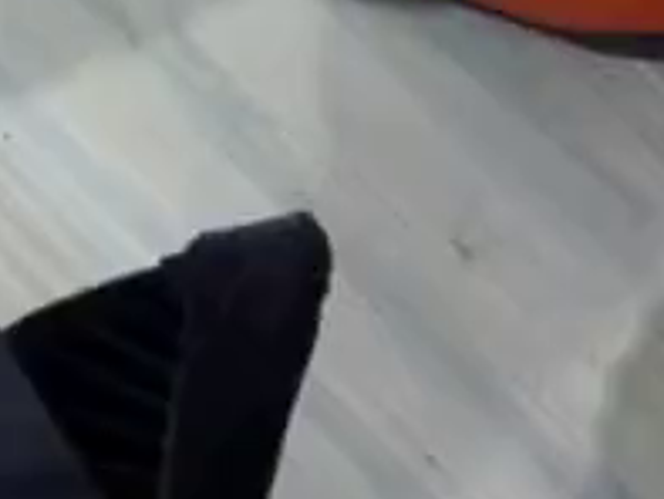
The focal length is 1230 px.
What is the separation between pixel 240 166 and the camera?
0.489 meters

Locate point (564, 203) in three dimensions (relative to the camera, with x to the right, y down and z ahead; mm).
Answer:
(83, -16, 438)

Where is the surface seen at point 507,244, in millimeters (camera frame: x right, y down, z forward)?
(63, -2, 446)

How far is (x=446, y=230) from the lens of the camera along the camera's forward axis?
0.456 metres

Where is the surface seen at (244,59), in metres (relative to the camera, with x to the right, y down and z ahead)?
(-0.033, -0.074, 0.490)

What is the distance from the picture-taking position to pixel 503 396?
44.6 cm

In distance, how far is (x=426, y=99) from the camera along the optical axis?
460 mm

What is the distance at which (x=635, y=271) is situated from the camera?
42.7 centimetres

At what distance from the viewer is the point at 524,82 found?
44.5 cm

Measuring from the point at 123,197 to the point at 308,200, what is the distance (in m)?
0.077

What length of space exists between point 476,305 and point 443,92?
0.080 metres

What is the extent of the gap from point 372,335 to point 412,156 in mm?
68

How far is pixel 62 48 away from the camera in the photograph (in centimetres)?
52.1

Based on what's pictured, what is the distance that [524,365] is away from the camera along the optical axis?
17.43 inches

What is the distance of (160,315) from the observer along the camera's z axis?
6.38 inches
